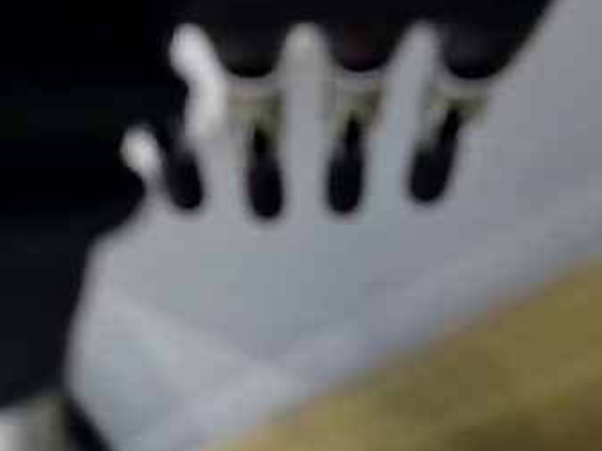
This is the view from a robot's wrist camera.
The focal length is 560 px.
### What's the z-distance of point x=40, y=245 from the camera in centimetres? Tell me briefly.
The distance between the lens and point x=40, y=245 is 8.1 centimeters.

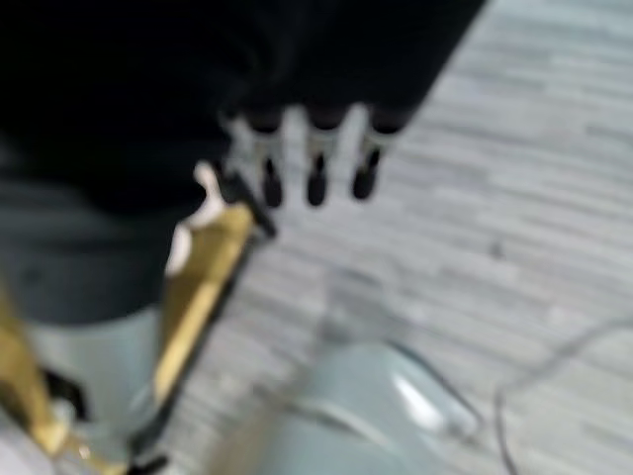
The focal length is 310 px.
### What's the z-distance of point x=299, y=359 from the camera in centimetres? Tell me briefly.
The distance between the lens and point x=299, y=359 is 63.4 centimeters.

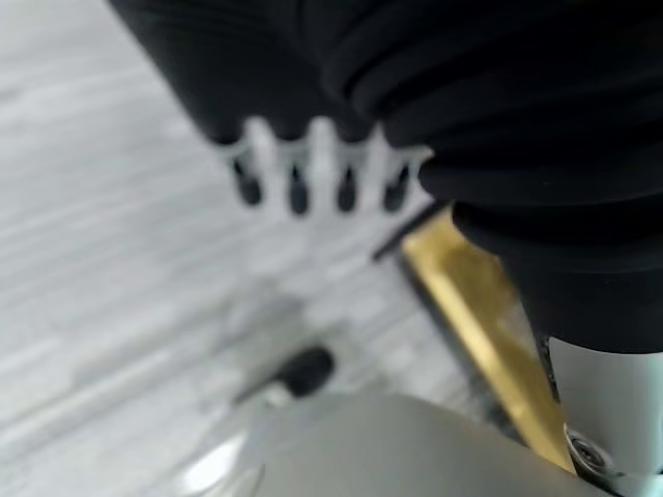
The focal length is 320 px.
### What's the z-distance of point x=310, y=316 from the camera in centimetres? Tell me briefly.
The distance between the lens and point x=310, y=316 is 60.6 centimeters.

